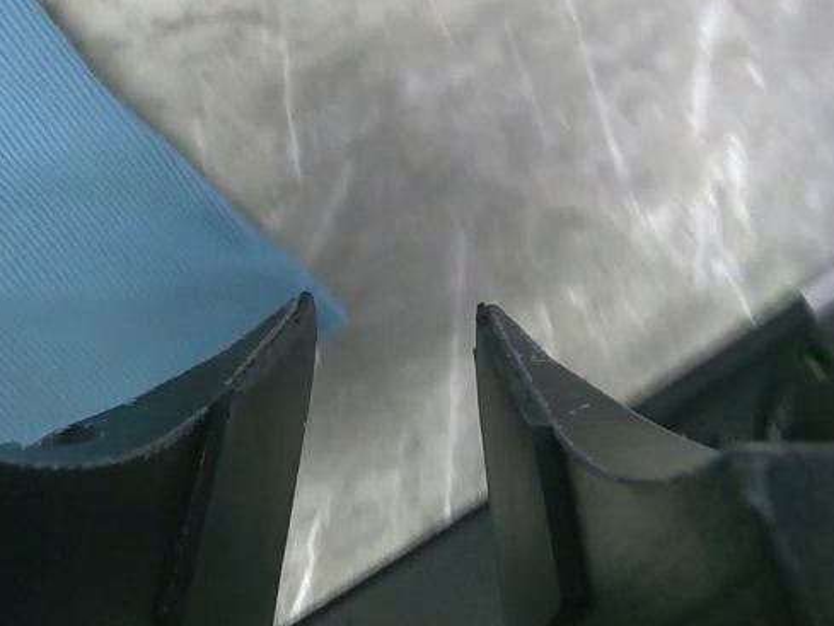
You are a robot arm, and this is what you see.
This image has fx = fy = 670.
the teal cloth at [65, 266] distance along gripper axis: 0.9 cm
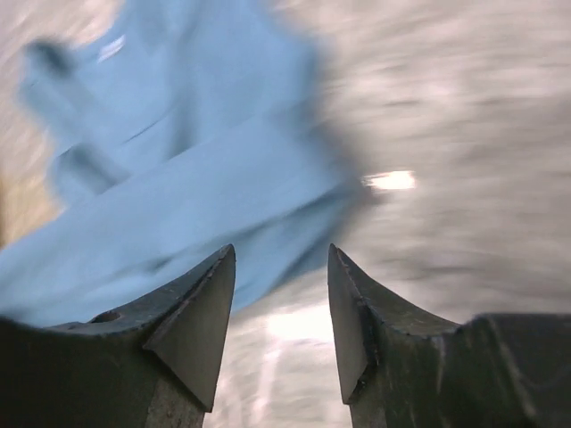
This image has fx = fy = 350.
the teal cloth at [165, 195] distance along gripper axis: 7.6 cm
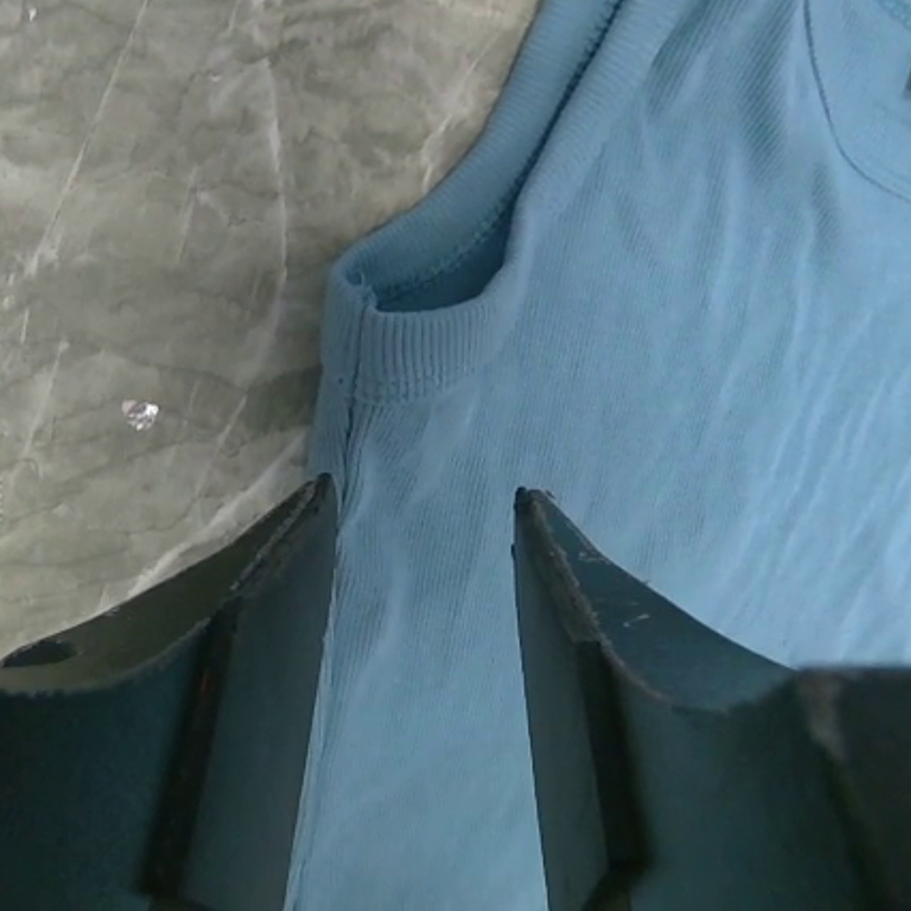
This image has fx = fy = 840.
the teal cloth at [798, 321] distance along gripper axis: 9.9 cm
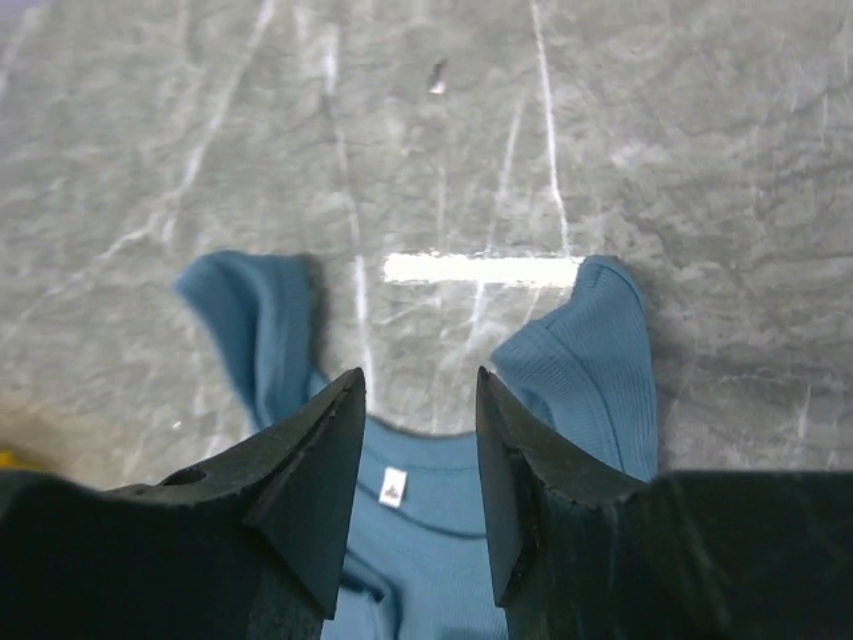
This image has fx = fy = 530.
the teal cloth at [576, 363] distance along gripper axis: 2.5 cm
